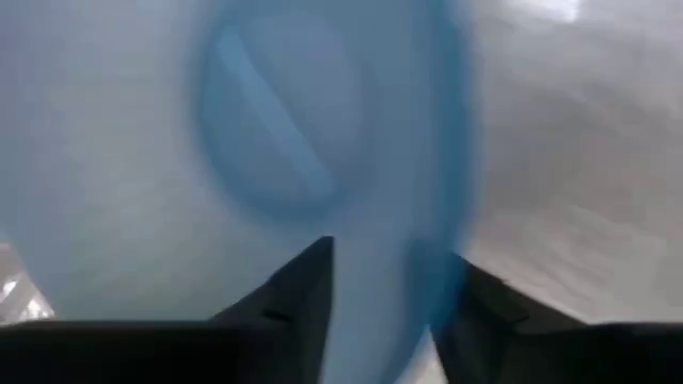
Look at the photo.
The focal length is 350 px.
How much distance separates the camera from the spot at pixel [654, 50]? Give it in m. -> 0.086 m.
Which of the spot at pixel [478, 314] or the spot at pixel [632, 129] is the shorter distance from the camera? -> The spot at pixel [478, 314].
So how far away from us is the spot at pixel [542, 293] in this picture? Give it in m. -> 0.110 m.
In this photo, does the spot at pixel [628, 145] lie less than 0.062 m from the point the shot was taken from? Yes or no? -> No.
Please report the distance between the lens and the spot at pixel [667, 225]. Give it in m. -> 0.090 m.
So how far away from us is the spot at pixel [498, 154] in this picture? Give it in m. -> 0.110 m.
